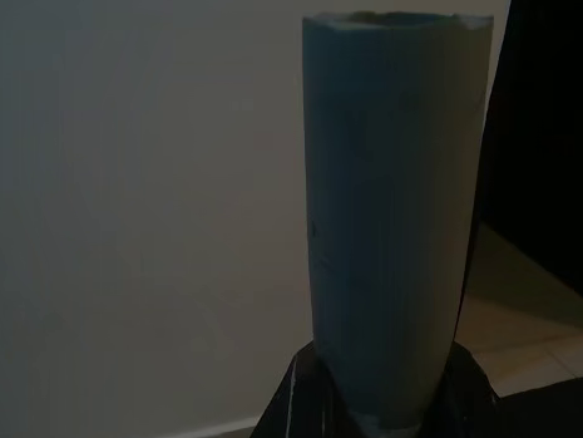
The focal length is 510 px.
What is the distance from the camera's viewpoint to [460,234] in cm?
6.8

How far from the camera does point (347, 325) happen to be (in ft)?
0.232

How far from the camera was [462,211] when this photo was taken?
6.6 centimetres

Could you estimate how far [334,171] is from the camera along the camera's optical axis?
0.064 m

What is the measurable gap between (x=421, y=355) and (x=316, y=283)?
0.019m

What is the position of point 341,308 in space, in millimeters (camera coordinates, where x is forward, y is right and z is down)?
(70, 7, 13)

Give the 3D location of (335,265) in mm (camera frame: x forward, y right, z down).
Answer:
(69, 6, 6)

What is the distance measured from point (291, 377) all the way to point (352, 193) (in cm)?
3.0

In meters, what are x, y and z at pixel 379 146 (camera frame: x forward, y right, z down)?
(0.061, 0.011, -0.009)

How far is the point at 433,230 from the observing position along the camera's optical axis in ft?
0.211

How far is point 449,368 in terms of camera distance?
0.077m

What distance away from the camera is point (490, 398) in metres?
0.071

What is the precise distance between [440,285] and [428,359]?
1.2 cm

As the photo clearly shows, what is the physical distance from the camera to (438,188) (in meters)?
0.063

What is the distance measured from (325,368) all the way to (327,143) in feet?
0.112

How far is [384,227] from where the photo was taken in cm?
6.4

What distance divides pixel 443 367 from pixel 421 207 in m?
0.029
